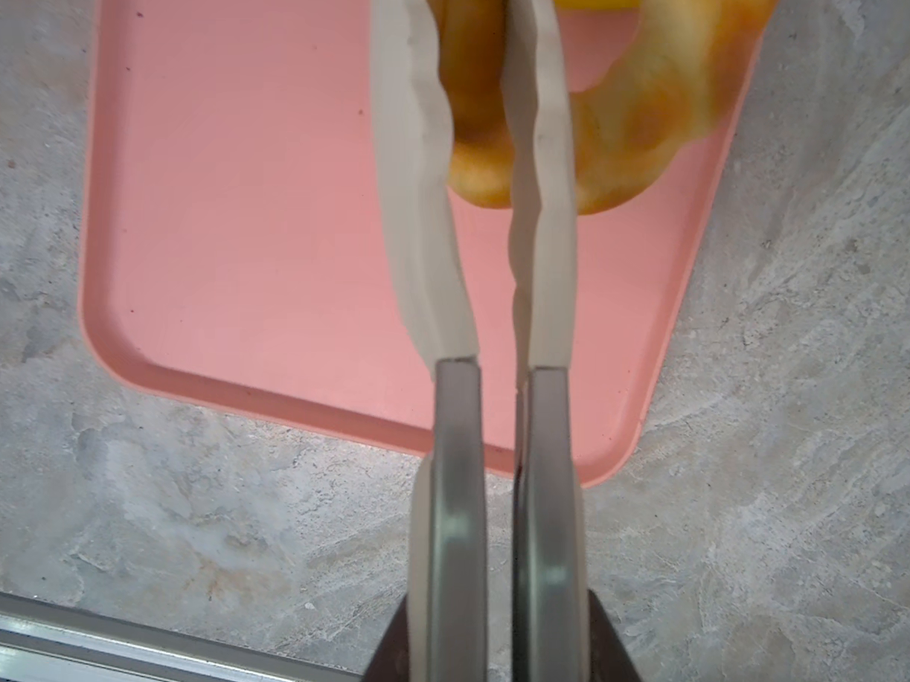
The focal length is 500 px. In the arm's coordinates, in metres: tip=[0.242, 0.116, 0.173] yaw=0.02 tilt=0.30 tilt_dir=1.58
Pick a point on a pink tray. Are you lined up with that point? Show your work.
Pink tray: pixel (235, 288)
Where the gripper would land: (492, 385)
Offset right in the picture ≈ -0.122 m
Offset up in the picture ≈ 0.047 m
Picture right, in the arm's axes = (cos(yaw), sin(yaw)) = (cos(0.02), sin(0.02)) = (1.000, 0.020)
Picture up, in the arm's axes = (-sin(yaw), cos(yaw)) = (-0.020, 1.000)
Move = offset right × picture right + offset up × picture up = -0.122 × (1.000, 0.020) + 0.047 × (-0.020, 1.000) = (-0.123, 0.045) m
Target = tip + move = (0.242, 0.116) + (-0.123, 0.045) = (0.119, 0.161) m
Length of the move = √((-0.123)² + 0.045²) = 0.131 m
Lined up (within 0.02 m)? 0.131 ≥ 0.02, so no
